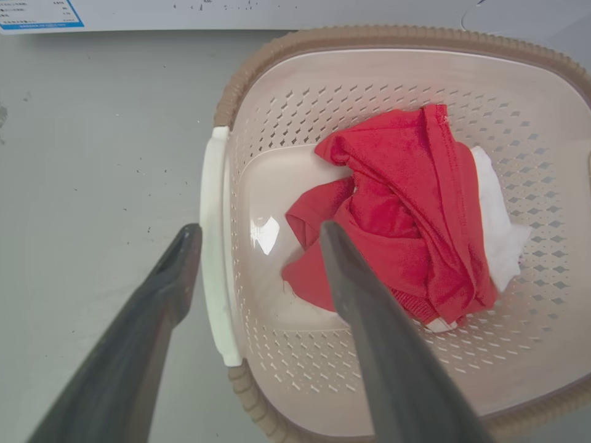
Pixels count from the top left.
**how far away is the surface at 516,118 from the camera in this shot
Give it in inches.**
About 11.2 in from the camera.

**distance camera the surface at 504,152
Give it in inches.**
12.2 in.

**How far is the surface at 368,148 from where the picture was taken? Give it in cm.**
It's roughly 28.8 cm from the lens.

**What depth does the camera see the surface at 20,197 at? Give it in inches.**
The depth is 11.7 in.

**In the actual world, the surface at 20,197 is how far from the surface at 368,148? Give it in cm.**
Estimated: 36.9 cm.

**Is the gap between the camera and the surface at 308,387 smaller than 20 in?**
Yep.

